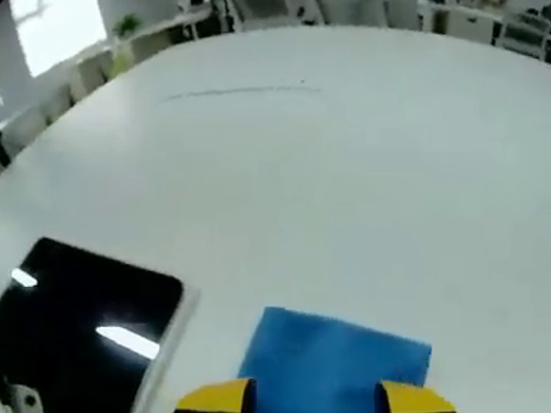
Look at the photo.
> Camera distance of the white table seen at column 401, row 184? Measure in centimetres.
roughly 23 centimetres
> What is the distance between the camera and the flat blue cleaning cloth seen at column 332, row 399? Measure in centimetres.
roughly 11 centimetres
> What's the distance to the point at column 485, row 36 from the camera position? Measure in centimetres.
roughly 181 centimetres
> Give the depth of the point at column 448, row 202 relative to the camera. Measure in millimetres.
roughly 205 millimetres
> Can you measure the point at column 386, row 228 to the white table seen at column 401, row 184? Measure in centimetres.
roughly 5 centimetres
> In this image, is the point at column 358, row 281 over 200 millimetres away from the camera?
nope
